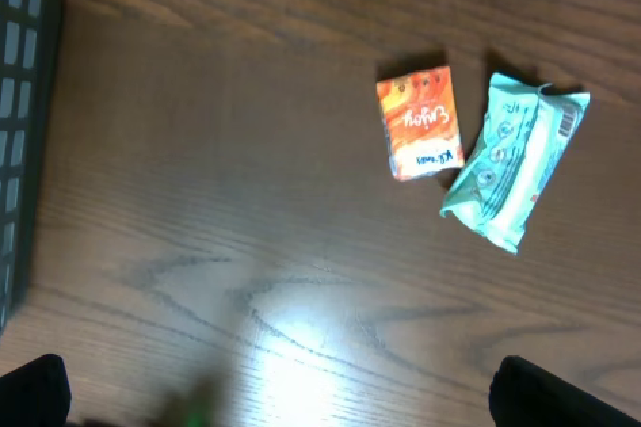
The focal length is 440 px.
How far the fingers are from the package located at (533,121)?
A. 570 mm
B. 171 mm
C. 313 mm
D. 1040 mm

C.

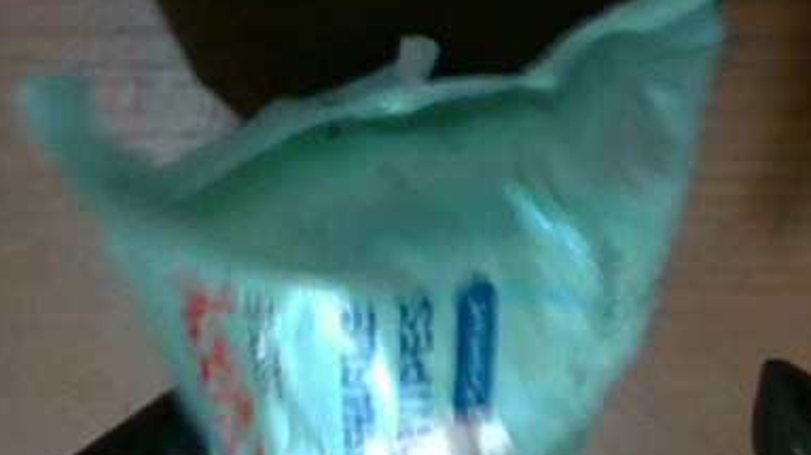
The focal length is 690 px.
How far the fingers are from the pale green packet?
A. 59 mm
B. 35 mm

B.

